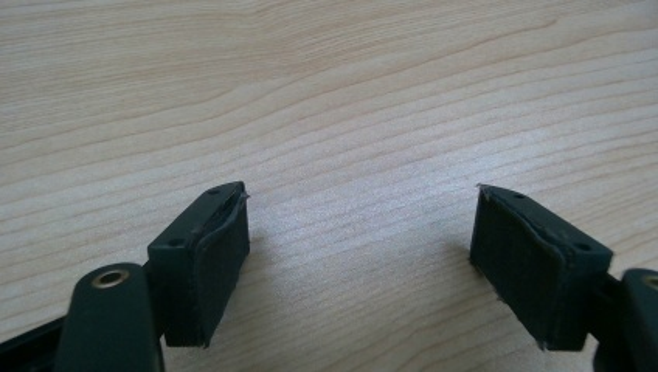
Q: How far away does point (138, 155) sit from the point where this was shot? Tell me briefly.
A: The camera is 12.4 centimetres from point (138, 155).
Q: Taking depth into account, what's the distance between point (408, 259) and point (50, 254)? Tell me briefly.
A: Somewhere around 11.6 centimetres.
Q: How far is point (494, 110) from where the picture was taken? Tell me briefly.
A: About 14.0 centimetres.
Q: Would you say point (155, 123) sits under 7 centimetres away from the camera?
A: no
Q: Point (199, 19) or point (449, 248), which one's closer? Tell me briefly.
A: Point (449, 248) is the nearer one.
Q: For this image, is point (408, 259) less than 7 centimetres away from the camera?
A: no
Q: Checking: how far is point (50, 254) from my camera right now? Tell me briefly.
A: The camera is 10.7 centimetres from point (50, 254).
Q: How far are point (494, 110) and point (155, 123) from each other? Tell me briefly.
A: Around 13.7 centimetres.
